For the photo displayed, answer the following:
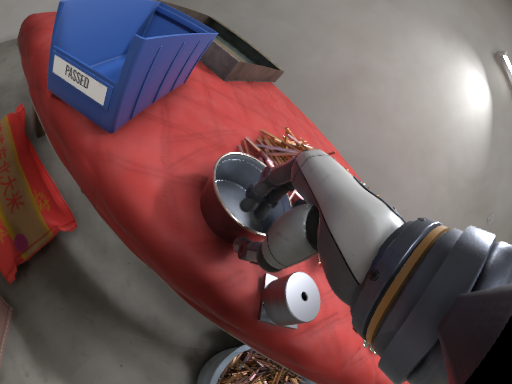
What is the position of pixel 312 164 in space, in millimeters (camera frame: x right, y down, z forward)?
(34, -16, 117)

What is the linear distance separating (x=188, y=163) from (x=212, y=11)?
1.50 metres

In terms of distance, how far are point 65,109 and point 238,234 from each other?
0.28m

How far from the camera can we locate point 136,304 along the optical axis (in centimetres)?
44.5

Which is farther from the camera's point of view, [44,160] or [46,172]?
[44,160]

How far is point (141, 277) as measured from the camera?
1.641 ft

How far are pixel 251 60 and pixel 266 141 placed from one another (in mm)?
696

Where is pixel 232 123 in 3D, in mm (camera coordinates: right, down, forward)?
(-46, -134, 384)

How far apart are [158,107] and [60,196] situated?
1.533ft

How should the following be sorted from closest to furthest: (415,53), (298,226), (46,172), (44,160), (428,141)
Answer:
(298,226), (46,172), (44,160), (415,53), (428,141)

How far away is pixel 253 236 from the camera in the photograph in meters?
0.21

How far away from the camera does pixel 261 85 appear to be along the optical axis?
0.68m

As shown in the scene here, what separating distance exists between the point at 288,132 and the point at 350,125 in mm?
923

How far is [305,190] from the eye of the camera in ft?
0.37

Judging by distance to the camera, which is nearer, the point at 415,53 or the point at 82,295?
the point at 82,295

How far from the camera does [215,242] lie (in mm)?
218

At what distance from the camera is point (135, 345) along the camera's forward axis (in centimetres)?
37.1

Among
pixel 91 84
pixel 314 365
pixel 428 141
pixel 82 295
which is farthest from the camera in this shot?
pixel 428 141

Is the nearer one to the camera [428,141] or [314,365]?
[314,365]

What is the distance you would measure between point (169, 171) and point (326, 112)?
3.817 ft

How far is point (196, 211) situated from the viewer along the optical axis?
0.22 metres

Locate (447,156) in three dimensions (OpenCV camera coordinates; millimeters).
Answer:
(1263, -234, 910)

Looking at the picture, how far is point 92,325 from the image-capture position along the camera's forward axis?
32.6 centimetres
